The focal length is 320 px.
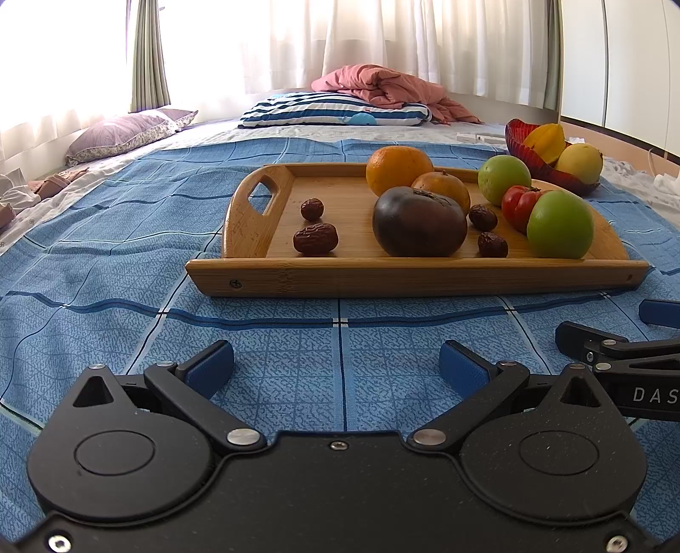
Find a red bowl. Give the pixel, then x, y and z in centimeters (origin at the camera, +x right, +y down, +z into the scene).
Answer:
(540, 166), at (35.0, -17.6, 45.1)

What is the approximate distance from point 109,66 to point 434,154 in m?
1.621

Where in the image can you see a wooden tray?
[408,279]

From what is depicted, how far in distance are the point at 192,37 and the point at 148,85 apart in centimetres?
36.3

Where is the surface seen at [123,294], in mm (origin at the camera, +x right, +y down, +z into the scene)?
(-152, 18, 186)

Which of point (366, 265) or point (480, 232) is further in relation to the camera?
point (480, 232)

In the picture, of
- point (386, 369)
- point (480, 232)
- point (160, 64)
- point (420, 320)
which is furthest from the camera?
point (160, 64)

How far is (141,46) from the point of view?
3.568 feet

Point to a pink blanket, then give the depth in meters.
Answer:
(383, 87), 1.032 meters

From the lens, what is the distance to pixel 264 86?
145.5 centimetres

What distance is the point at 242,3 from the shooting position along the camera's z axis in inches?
46.57

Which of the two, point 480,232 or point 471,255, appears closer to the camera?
point 471,255

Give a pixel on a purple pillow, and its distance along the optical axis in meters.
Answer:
(128, 134), 0.978 meters

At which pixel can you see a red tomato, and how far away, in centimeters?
[519, 205], 25.8 centimeters

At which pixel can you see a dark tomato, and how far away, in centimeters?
[419,222], 19.6 centimeters

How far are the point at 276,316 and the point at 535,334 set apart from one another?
0.519ft

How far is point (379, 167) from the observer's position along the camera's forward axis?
28.9 centimetres

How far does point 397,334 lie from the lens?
0.556ft

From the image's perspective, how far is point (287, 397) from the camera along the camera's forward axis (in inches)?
5.24

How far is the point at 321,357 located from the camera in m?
0.155

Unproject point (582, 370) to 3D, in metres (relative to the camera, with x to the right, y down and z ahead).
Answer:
(0.078, 0.033, 0.075)

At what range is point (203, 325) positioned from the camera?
0.570ft

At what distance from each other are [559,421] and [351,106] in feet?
3.847
